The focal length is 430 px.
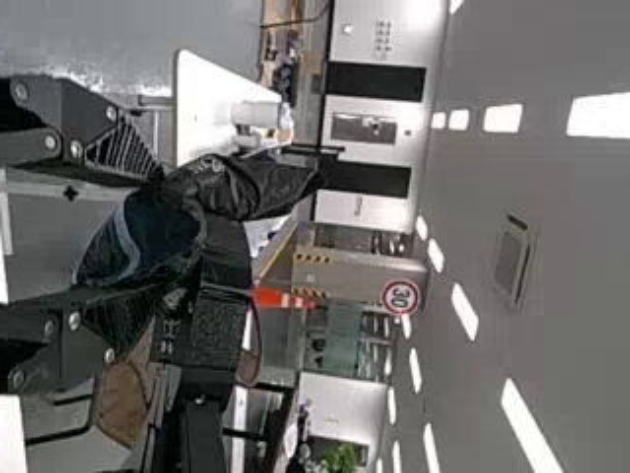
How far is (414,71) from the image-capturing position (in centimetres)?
979.9

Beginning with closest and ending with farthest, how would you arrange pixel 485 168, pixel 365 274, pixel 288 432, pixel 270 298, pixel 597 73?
1. pixel 288 432
2. pixel 597 73
3. pixel 270 298
4. pixel 485 168
5. pixel 365 274

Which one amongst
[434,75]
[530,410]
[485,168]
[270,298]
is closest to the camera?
[530,410]

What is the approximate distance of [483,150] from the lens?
567.3 cm

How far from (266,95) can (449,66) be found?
7916mm

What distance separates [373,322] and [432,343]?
414.5cm

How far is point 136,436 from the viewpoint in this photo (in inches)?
54.82

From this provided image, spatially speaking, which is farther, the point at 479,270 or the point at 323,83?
the point at 323,83

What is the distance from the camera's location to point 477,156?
232.88 inches

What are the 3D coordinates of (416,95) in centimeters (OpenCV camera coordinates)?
(232.9, -326.0, 989.8)

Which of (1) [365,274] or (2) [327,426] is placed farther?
(2) [327,426]

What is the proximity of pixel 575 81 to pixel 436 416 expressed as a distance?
4826 millimetres

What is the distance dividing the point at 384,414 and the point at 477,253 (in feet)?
21.139

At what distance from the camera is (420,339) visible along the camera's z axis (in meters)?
7.952

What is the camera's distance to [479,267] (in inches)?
205.04

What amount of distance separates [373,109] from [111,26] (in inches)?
347.43

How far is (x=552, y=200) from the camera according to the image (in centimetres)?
352.1

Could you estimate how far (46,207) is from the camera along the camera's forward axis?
5.042ft

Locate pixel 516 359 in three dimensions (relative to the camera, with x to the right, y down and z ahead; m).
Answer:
(1.795, 1.100, 3.851)

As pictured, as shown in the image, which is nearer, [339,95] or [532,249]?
[532,249]

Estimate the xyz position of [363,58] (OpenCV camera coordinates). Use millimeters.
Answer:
(1109, -4149, 9902)

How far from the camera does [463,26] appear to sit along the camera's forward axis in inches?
306.10

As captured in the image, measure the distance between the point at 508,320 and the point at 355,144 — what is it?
6941 millimetres
